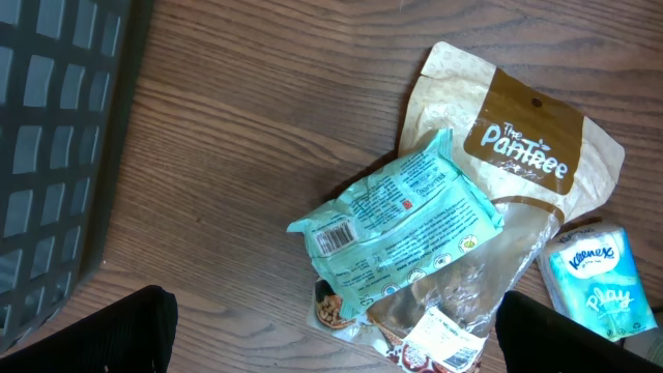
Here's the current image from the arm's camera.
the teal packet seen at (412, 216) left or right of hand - Right.
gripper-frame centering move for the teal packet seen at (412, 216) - Right by 5.2 cm, down by 3.8 cm.
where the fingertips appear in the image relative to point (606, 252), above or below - Below.
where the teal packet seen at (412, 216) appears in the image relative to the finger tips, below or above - Above.
